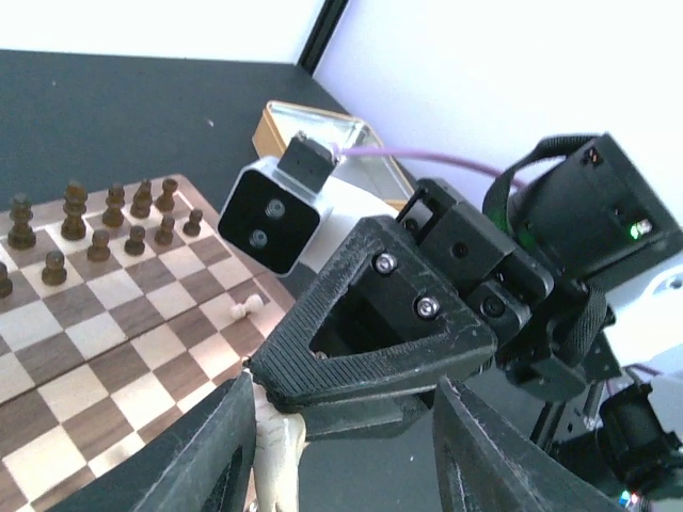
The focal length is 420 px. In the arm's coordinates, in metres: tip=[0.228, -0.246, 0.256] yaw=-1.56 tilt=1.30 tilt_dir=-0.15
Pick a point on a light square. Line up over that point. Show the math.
Light square: pixel (77, 389)
Going straight down, the gripper lands at: (317, 428)
Gap right in the image ≈ -0.079 m
Gap up in the image ≈ 0.088 m
Image right, in the arm's axes = (cos(yaw), sin(yaw)) = (cos(-1.56), sin(-1.56)) = (0.011, -1.000)
Image up, in the arm's axes = (-sin(yaw), cos(yaw)) = (1.000, 0.011)
Move = gap right × image right + gap up × image up = -0.079 × (0.011, -1.000) + 0.088 × (1.000, 0.011) = (0.087, 0.080) m
New position = tip + move = (0.228, -0.246) + (0.087, 0.080) = (0.315, -0.166) m
Distance to move = √(0.087² + 0.080²) = 0.118 m
Lined up to begin with (within 0.02 m)? 0.118 ≥ 0.02, so no
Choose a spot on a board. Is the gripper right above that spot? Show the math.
Board: pixel (110, 352)
Going straight down, the gripper lands at: (317, 428)
Gap right in the image ≈ -0.071 m
Gap up in the image ≈ 0.119 m
Image right, in the arm's axes = (cos(yaw), sin(yaw)) = (cos(-1.56), sin(-1.56)) = (0.011, -1.000)
Image up, in the arm's axes = (-sin(yaw), cos(yaw)) = (1.000, 0.011)
Move = gap right × image right + gap up × image up = -0.071 × (0.011, -1.000) + 0.119 × (1.000, 0.011) = (0.118, 0.072) m
New position = tip + move = (0.228, -0.246) + (0.118, 0.072) = (0.346, -0.174) m
Distance to move = √(0.118² + 0.072²) = 0.138 m
Lined up (within 0.02 m)? 0.138 ≥ 0.02, so no
